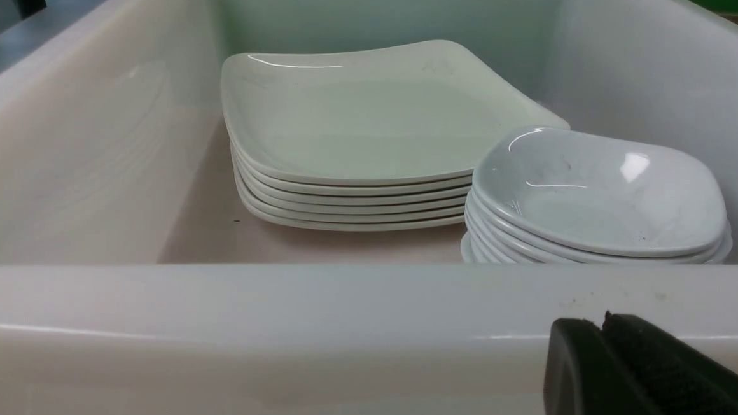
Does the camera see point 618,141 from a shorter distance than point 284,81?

yep

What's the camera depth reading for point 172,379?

13.7cm

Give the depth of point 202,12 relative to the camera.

51.2cm

